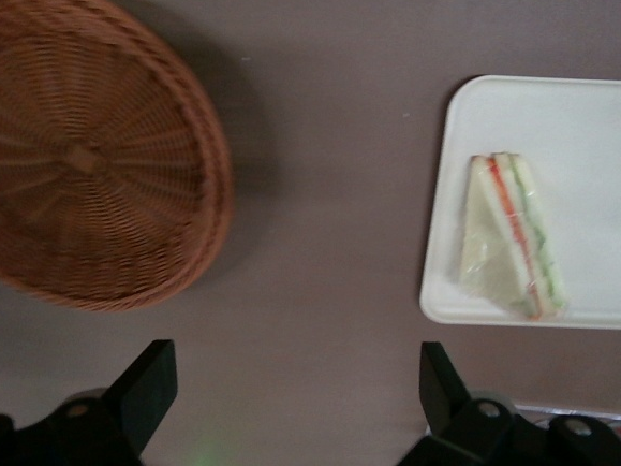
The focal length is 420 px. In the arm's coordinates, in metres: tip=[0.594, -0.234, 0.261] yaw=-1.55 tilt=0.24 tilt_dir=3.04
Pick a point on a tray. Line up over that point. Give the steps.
Tray: at (594, 139)
Where the gripper would land: (325, 162)
Gap right in the picture ~ 0.250 m
Gap up in the picture ~ 0.023 m
Picture right, in the arm's axes = (cos(yaw), sin(yaw)) = (cos(-1.55), sin(-1.55)) = (0.021, -1.000)
Picture up, in the arm's axes = (-sin(yaw), cos(yaw)) = (1.000, 0.021)
Move = gap right * picture right + gap up * picture up = 0.250 * (0.021, -1.000) + 0.023 * (1.000, 0.021) = (0.028, -0.250) m
Target = tip + move = (0.594, -0.234) + (0.028, -0.250) = (0.622, -0.484) m
Length of the move = sqrt(0.028**2 + (-0.250)**2) = 0.252 m
Lined up to begin with (within 0.02 m)? 0.252 >= 0.02, so no
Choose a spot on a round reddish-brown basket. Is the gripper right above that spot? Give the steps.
Round reddish-brown basket: at (111, 191)
Where the gripper would land: (325, 162)
Gap right in the picture ~ -0.207 m
Gap up in the picture ~ -0.024 m
Picture right, in the arm's axes = (cos(yaw), sin(yaw)) = (cos(-1.55), sin(-1.55)) = (0.021, -1.000)
Picture up, in the arm's axes = (-sin(yaw), cos(yaw)) = (1.000, 0.021)
Move = gap right * picture right + gap up * picture up = -0.207 * (0.021, -1.000) + (-0.024) * (1.000, 0.021) = (-0.028, 0.206) m
Target = tip + move = (0.594, -0.234) + (-0.028, 0.206) = (0.566, -0.028) m
Length of the move = sqrt((-0.028)**2 + 0.206**2) = 0.208 m
Lined up (within 0.02 m)? 0.208 >= 0.02, so no
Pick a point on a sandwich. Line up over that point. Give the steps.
Sandwich: at (508, 267)
Where the gripper would land: (325, 162)
Gap right in the picture ~ 0.163 m
Gap up in the picture ~ -0.076 m
Picture right, in the arm's axes = (cos(yaw), sin(yaw)) = (cos(-1.55), sin(-1.55)) = (0.021, -1.000)
Picture up, in the arm's axes = (-sin(yaw), cos(yaw)) = (1.000, 0.021)
Move = gap right * picture right + gap up * picture up = 0.163 * (0.021, -1.000) + (-0.076) * (1.000, 0.021) = (-0.073, -0.165) m
Target = tip + move = (0.594, -0.234) + (-0.073, -0.165) = (0.521, -0.399) m
Length of the move = sqrt((-0.073)**2 + (-0.165)**2) = 0.180 m
Lined up to begin with (within 0.02 m)? 0.180 >= 0.02, so no
